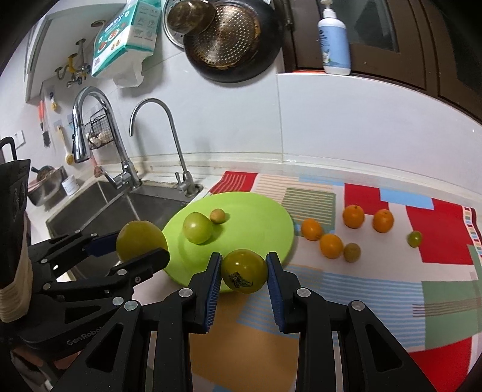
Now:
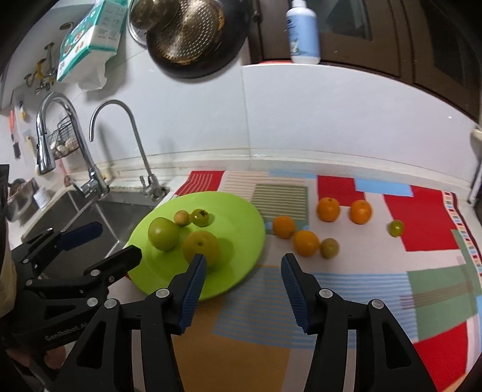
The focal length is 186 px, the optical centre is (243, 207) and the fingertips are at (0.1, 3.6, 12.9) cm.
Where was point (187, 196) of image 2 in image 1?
[220, 195]
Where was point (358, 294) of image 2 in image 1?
[374, 298]
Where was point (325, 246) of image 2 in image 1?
[347, 250]
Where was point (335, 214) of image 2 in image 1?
[359, 221]
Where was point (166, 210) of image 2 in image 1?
[200, 206]
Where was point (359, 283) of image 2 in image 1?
[376, 288]
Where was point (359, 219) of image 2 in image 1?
[381, 228]
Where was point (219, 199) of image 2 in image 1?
[251, 200]
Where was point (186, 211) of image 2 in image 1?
[222, 210]
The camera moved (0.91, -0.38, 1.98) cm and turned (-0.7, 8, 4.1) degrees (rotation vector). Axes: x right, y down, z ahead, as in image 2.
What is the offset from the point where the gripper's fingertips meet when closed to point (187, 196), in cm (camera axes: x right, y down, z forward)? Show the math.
In image 1: (220, 195)
Lens distortion: small
Without the rotation = (220, 195) rotated by (0.7, -8, -4.1) degrees = (192, 195)
Shift in x = 192 − 187 = 5 px, too small to triangulate
Estimated depth ≈ 34.9 cm
Right of the camera ≈ -11.0 cm
Down from the camera ≈ -2.1 cm
Offset = (right, down, depth) − fingertips = (-11.0, -2.1, 34.9) − (0.1, 3.6, 12.9) = (-11.1, -5.7, 22.0) cm
Would closing now pinch that exact spot? no
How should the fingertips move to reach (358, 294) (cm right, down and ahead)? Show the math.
In image 1: (374, 298)
Lens distortion: too large to triangulate
Estimated depth ≈ 17.8 cm
Right of the camera ≈ 14.2 cm
Down from the camera ≈ 10.7 cm
Offset = (right, down, depth) − fingertips = (14.2, 10.7, 17.8) − (0.1, 3.6, 12.9) = (14.1, 7.1, 4.9) cm
Would closing now pinch that exact spot? no
